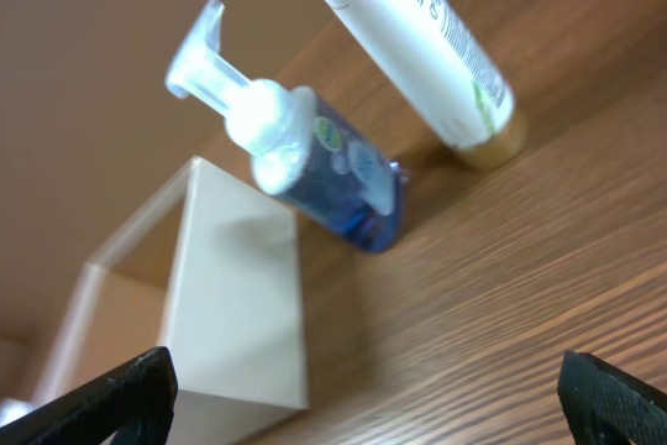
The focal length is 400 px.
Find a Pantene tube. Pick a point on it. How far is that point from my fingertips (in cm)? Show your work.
Where the fingertips would meet: at (377, 368), depth ≈ 9.5 cm
Pantene tube: at (413, 35), depth ≈ 18.9 cm
Forward = object depth - fingertip depth = 18.9 - 9.5 = 9.4 cm
Right of the fingertips ≈ 1.7 cm
Down from the fingertips ≈ -12.3 cm
Total distance = √(forward² + right² + down²) = √(9.4² + 1.7² + (-12.3)²) = 15.6 cm
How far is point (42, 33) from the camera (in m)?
0.49
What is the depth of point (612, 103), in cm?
22.5
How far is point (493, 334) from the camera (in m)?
0.21
